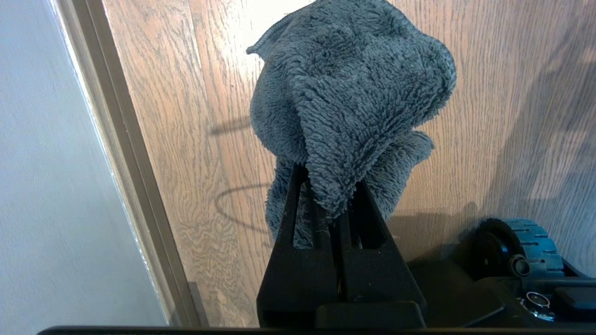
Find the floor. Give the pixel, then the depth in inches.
(489, 117), 18 inches

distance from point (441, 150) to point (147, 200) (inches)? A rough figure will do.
Approximately 19 inches

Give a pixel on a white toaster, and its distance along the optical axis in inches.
I can't spot any white toaster.

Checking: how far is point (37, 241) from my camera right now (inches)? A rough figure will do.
Approximately 13 inches

